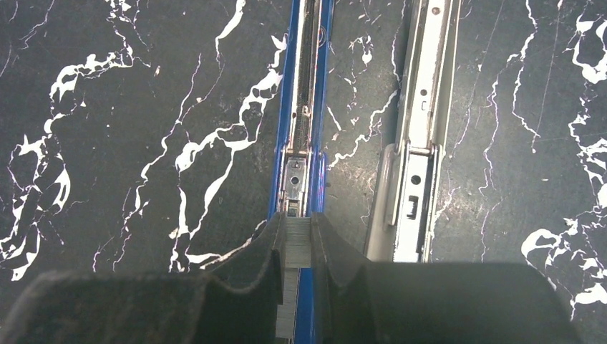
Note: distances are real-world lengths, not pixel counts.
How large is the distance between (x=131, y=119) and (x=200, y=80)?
5.3 centimetres

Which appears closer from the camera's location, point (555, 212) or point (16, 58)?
point (555, 212)

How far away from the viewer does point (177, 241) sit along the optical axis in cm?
19.4

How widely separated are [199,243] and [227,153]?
2.32 inches

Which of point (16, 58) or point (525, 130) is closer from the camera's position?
point (525, 130)

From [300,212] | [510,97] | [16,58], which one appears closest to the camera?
[300,212]

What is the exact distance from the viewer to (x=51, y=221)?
20.3 centimetres

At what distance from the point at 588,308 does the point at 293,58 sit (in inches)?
8.42

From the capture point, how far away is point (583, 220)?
0.570 ft

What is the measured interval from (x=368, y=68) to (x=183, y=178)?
13.7cm

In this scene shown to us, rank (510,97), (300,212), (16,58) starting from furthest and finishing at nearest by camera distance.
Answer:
(16,58) > (510,97) > (300,212)

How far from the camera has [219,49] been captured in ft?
0.68

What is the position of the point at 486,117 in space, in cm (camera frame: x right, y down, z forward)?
(11.0, -3.4, 18.5)

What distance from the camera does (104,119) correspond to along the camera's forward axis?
208mm

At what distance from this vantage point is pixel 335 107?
7.67 inches

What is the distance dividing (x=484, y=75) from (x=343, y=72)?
8.6cm

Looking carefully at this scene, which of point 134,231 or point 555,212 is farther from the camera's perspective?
point 134,231

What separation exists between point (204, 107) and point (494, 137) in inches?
7.13

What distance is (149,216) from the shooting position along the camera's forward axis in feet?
0.65

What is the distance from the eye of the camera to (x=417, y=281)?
3.7 centimetres

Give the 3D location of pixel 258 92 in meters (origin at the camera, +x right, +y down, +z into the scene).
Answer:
(-0.030, -0.053, 0.200)

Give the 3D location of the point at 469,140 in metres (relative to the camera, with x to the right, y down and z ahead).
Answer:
(0.099, -0.021, 0.185)

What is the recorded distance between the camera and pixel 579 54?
0.18 m
